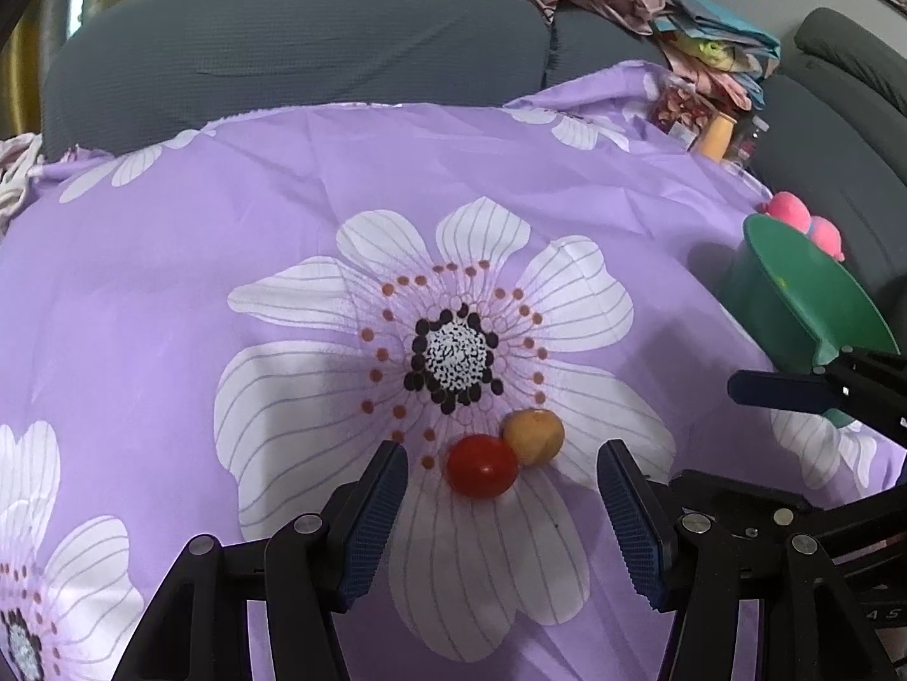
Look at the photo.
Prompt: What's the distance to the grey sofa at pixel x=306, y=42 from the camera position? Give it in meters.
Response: 0.316 m.

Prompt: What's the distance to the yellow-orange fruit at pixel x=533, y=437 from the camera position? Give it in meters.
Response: 0.161 m.

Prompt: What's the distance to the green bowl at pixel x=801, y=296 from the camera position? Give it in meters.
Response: 0.325 m.

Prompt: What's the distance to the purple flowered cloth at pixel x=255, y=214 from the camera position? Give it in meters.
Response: 0.208 m.

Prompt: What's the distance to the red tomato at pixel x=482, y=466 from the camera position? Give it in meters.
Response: 0.147 m.

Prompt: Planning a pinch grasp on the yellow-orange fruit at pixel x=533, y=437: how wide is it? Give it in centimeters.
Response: 2.5 cm.

